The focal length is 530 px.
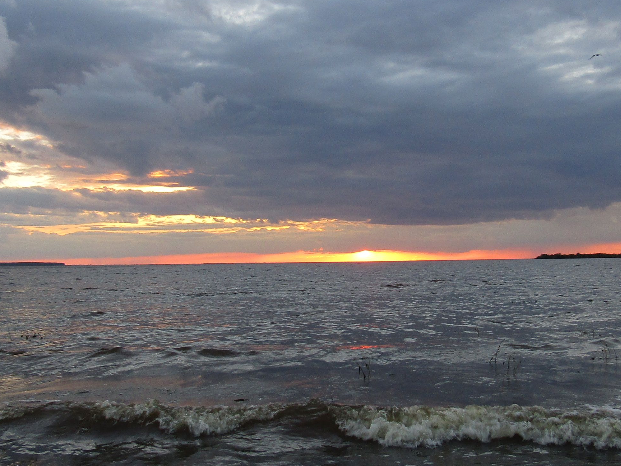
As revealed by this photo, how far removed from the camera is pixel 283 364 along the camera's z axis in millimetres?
20848

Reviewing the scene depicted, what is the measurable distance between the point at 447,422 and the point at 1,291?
250 ft

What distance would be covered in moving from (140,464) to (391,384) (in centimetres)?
871

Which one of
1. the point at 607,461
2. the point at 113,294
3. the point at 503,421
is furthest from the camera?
the point at 113,294

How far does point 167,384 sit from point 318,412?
6317 millimetres

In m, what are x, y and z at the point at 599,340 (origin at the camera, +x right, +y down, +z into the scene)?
(13.99, 5.28, 25.07)

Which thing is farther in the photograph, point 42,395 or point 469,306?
point 469,306

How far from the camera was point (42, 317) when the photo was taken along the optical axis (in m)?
39.4

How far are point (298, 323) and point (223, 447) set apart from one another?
22731mm

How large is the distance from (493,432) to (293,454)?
179 inches

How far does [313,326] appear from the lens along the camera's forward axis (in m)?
32.8

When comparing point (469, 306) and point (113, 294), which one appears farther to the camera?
point (113, 294)

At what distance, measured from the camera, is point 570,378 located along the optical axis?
17.4 metres

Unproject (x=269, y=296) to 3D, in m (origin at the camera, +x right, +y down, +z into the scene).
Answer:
(-4.55, 7.41, 60.98)

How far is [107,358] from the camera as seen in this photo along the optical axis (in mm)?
22500

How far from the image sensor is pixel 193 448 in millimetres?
11733

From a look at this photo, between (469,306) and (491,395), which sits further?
(469,306)

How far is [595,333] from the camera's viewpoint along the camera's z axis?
90.5 ft

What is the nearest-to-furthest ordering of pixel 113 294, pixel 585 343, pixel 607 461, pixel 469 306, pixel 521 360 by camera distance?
pixel 607 461 < pixel 521 360 < pixel 585 343 < pixel 469 306 < pixel 113 294

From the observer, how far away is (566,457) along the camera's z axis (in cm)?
1046

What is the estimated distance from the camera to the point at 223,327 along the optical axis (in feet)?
106

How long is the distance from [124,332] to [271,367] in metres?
14.0

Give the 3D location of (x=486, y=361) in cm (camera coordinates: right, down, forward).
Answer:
(684, 503, 2025)
